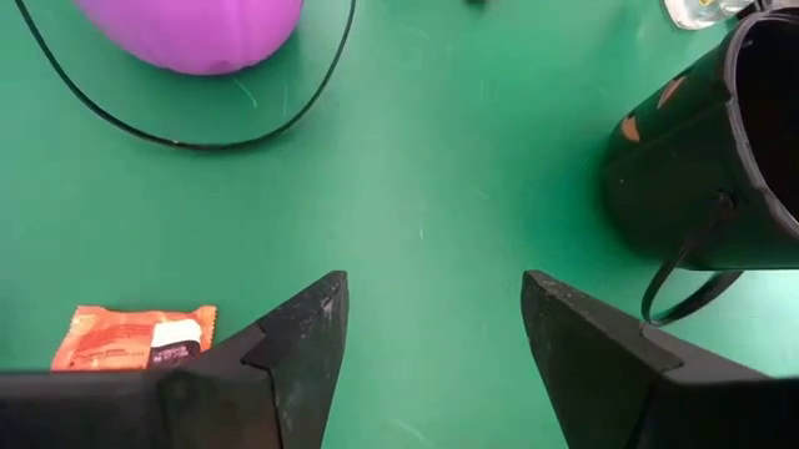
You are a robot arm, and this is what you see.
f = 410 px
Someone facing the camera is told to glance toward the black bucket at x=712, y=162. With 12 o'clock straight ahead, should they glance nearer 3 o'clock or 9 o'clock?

9 o'clock

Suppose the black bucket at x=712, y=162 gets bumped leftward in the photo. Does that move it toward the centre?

yes

